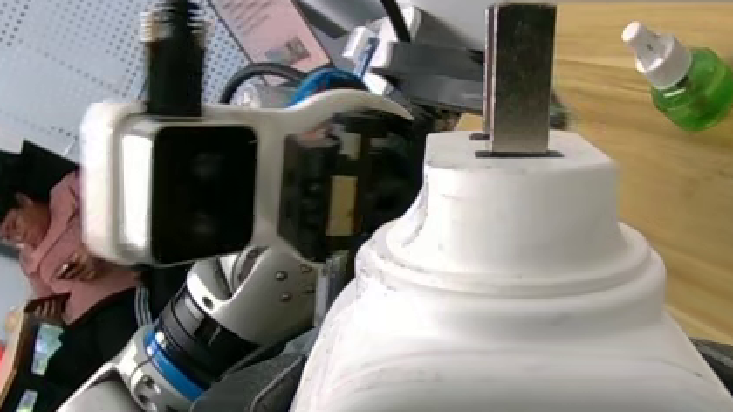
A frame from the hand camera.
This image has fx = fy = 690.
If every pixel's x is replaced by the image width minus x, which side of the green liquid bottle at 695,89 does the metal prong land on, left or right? right
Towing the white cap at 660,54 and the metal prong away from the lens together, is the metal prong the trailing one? yes
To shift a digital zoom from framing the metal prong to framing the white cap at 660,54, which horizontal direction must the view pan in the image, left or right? right
